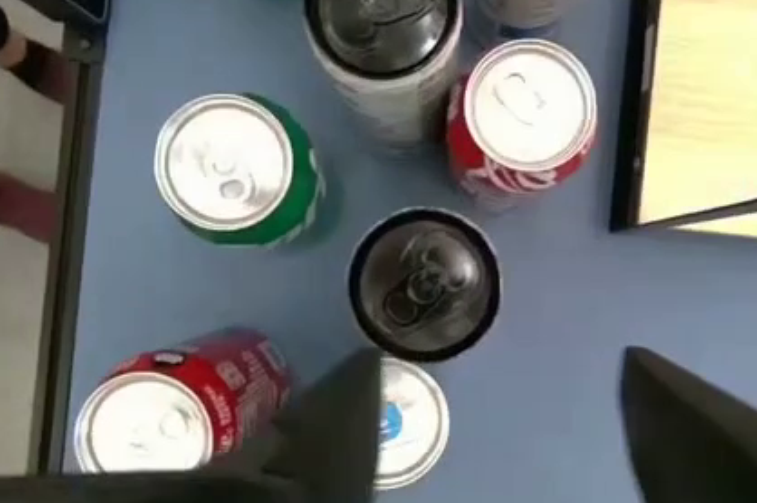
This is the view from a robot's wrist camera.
Should someone behind the camera, looking the same way, grab the red can located at 522,113 with their right or left hand to avoid reaching across their body?
Right
After mirroring the image left-to-right, is the red can located at 522,113 on the right or left side?
Left
With y pointing up, when moving the mouse from the red can located at 522,113 to the white-and-blue-topped can located at 406,420, is the vertical offset positive or negative?
Negative
